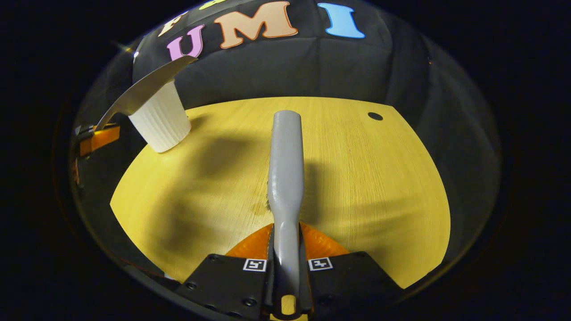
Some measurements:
<question>The matt wood-grain desktop near (365, 178) is how far from the camera? No need to be exact.</question>
<answer>210 mm</answer>
<question>How far off is the smooth semi-gloss plastic broom near (286, 165) from whoever took this picture? No need to be exact.</question>
<answer>117 mm</answer>
<question>How far is point (255, 142) from me, looking through this camera? No need to be exact.</question>
<answer>286 mm</answer>
<question>What distance separates the smooth semi-gloss plastic broom near (286, 165) from the matt wood-grain desktop near (365, 178)? No need to be exact.</question>
<answer>162 mm</answer>
